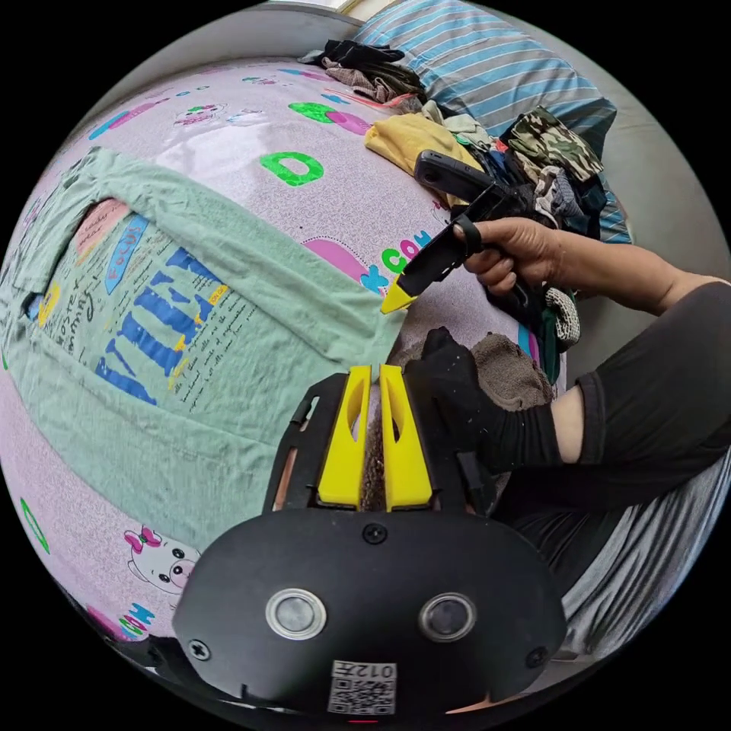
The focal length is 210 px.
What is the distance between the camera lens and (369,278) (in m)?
0.25

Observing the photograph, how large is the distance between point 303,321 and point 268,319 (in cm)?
3.2

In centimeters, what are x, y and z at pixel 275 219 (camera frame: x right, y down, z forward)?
(-10.4, -17.2, 19.5)

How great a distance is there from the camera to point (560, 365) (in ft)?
1.74

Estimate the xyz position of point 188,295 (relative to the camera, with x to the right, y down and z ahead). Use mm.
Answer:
(-157, -67, 143)

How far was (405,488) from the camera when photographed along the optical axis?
2.51 inches

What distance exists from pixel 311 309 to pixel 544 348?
0.66m

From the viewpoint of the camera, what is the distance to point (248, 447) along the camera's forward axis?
0.495 feet

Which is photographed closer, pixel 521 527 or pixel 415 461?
pixel 415 461

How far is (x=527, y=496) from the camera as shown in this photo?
0.23 metres

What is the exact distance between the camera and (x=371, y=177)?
283 millimetres

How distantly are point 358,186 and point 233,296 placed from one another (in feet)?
0.87

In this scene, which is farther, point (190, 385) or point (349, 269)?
point (349, 269)

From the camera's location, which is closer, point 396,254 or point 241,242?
point 241,242

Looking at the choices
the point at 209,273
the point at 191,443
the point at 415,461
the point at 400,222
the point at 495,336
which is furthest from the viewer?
the point at 495,336

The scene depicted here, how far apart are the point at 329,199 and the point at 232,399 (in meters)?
0.28

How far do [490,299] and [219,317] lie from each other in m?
0.46

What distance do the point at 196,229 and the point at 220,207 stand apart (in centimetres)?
4.2

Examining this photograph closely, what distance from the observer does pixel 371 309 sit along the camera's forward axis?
0.756 feet

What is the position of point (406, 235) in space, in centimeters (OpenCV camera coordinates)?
(6.2, -21.3, 29.5)

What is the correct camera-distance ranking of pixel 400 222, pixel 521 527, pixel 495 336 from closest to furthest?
pixel 521 527 < pixel 400 222 < pixel 495 336

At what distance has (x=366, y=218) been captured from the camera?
26.0cm

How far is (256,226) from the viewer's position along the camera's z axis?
17.9 centimetres
